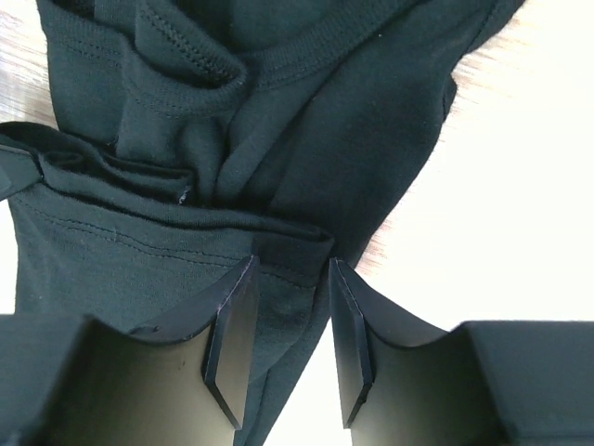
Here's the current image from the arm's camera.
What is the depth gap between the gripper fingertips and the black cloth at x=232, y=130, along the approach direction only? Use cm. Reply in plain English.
Projected onto the approach axis, the distance from the fingertips to the black cloth at x=232, y=130 comes to 3.9 centimetres.
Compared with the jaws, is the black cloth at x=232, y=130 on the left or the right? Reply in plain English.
To line up with the black cloth at x=232, y=130, the gripper must shift left.
